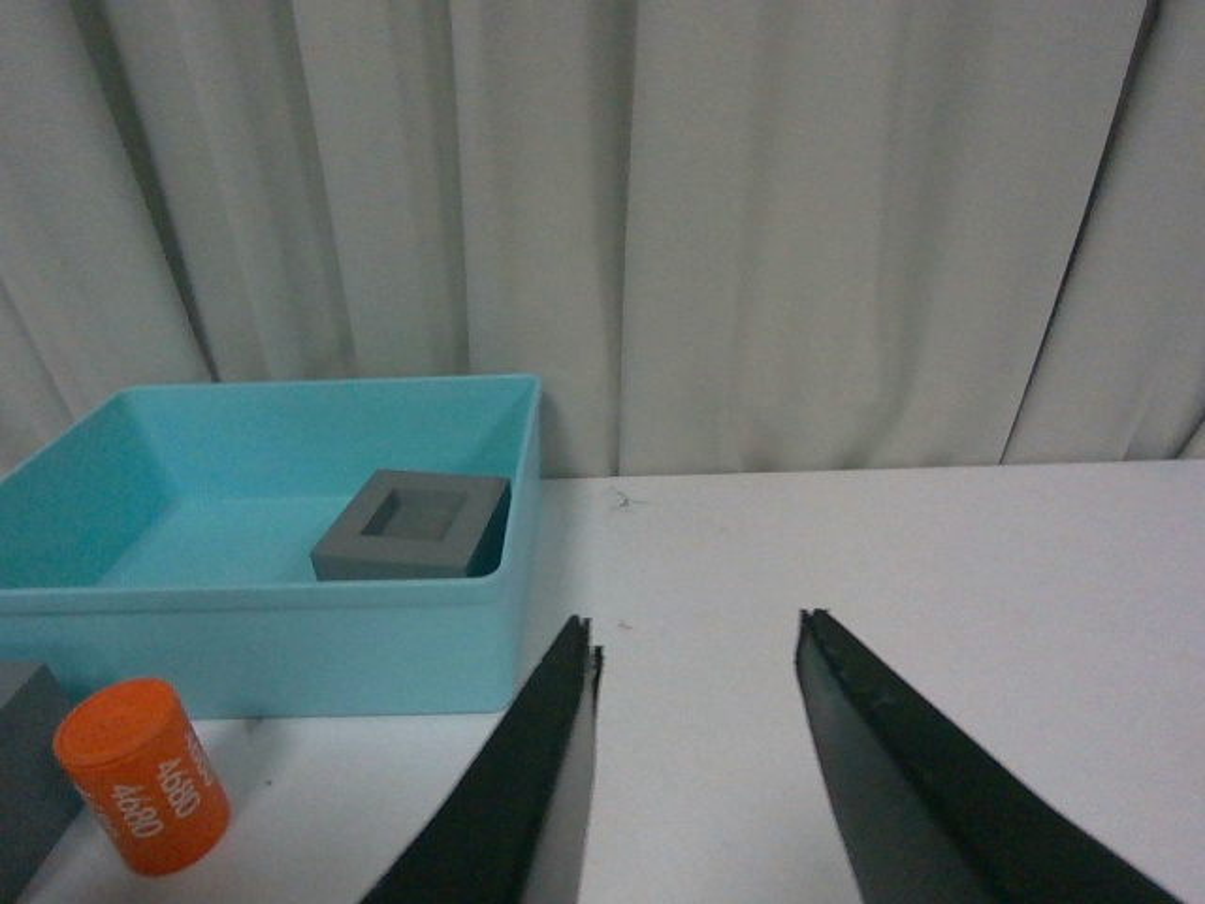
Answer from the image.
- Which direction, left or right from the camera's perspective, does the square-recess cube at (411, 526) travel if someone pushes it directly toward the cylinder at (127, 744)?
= left
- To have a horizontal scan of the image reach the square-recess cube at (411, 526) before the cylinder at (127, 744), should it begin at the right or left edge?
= right
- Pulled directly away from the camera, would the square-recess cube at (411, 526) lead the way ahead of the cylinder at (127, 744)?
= yes
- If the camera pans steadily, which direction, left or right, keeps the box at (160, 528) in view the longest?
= left
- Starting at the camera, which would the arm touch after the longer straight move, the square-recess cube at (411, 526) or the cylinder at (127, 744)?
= the square-recess cube
